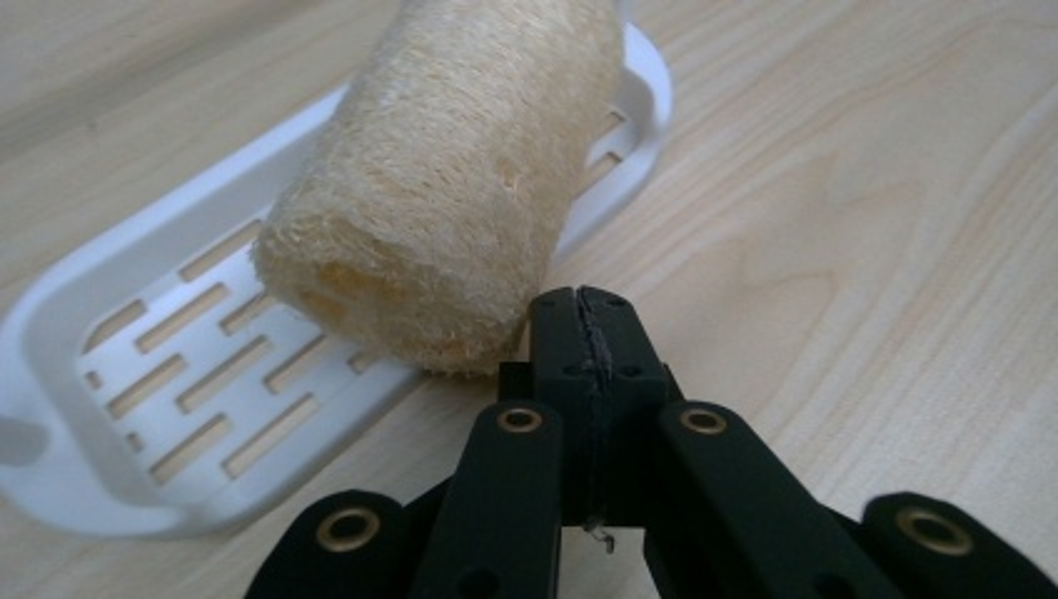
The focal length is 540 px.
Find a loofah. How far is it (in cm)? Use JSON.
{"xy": [450, 175], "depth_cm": 9.2}
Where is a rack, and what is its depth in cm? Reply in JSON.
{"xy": [113, 413], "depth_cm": 11.4}
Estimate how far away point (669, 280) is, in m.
0.132
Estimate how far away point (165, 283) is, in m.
0.125
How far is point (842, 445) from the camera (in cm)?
11.7
